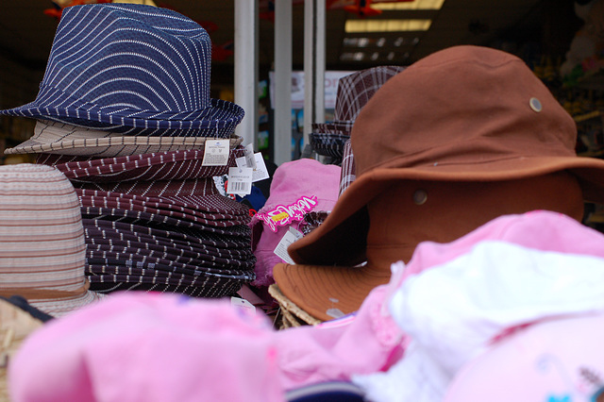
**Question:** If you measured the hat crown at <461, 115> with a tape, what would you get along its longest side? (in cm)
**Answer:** ~17.6 cm

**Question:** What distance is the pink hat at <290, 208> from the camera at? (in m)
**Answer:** ~1.011 m

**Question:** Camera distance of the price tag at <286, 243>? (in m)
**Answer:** ~0.986 m

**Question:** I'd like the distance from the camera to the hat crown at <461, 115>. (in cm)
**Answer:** ~69.3 cm

